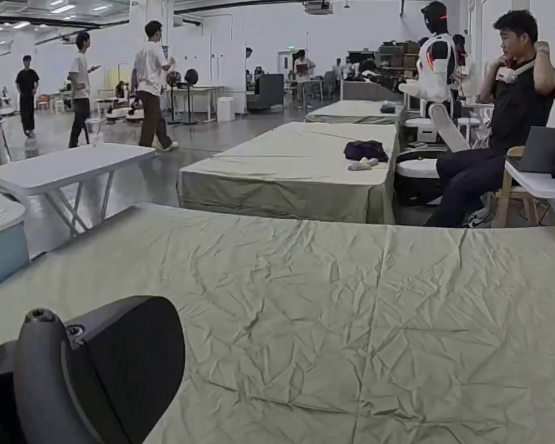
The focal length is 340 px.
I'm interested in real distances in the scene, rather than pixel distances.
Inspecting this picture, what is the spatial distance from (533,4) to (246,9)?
6983mm

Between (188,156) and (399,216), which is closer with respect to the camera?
(399,216)

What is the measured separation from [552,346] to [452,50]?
2051 mm

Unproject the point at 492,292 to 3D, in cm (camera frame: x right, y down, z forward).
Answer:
(50.3, 20.1, 70.9)

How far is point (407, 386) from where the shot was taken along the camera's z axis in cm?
53.7

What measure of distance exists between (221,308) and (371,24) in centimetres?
763.0

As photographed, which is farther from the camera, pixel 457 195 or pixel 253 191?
pixel 253 191

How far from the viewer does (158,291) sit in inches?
33.98

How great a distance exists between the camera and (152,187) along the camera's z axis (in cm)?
330.4

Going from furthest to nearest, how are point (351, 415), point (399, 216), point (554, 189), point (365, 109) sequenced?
point (365, 109) → point (399, 216) → point (554, 189) → point (351, 415)

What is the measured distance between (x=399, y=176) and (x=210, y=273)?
1766 millimetres

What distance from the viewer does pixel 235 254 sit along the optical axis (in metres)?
1.021

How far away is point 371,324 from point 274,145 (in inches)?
74.01

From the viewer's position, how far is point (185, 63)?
701.6 cm

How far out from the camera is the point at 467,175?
1.455 m

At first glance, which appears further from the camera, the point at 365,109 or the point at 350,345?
the point at 365,109

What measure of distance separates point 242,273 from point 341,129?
2276 mm

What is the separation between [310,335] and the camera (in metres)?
0.697

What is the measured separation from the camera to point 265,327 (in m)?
0.733

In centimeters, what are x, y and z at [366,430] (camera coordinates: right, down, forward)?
(11.3, 34.2, 47.8)

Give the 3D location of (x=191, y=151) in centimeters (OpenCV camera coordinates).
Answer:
(-123.0, -91.8, 462.4)

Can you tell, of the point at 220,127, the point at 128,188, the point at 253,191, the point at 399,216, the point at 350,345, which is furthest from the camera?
the point at 220,127

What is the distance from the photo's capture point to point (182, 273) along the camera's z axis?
937 mm
